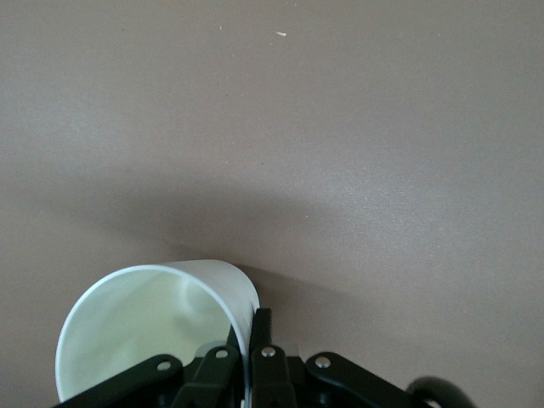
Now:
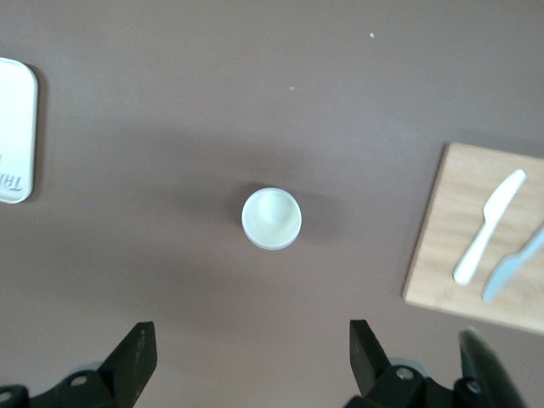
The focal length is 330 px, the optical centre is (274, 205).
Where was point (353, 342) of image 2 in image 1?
on the gripper
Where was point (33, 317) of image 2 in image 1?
out of view
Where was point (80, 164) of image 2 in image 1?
out of view
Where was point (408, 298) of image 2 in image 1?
out of view
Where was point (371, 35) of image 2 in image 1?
out of view
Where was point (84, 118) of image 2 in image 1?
out of view
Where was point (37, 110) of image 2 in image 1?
out of view
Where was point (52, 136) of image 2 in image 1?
out of view
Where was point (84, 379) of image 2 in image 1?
on the gripper
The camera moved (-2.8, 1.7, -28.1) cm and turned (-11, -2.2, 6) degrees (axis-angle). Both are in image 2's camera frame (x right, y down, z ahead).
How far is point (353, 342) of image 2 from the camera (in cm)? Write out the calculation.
In image 1: it moves with the camera, so can't triangulate
Estimated depth ≈ 13.9 cm
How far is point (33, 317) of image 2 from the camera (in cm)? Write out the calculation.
In image 1: out of view, so can't triangulate
Estimated depth ≈ 57.4 cm
